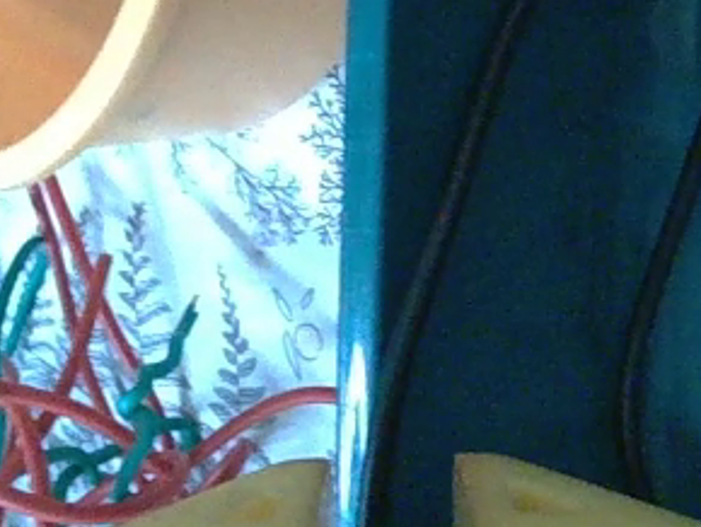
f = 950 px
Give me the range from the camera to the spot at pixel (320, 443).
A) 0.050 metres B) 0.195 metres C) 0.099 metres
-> B)
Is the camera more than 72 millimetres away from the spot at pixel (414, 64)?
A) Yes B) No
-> A)
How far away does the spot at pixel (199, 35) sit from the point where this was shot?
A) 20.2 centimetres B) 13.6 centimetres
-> B)
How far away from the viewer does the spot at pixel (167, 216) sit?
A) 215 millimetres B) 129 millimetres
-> A)
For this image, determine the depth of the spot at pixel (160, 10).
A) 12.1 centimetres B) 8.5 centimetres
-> A)
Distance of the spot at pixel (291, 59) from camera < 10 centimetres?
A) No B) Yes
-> A)
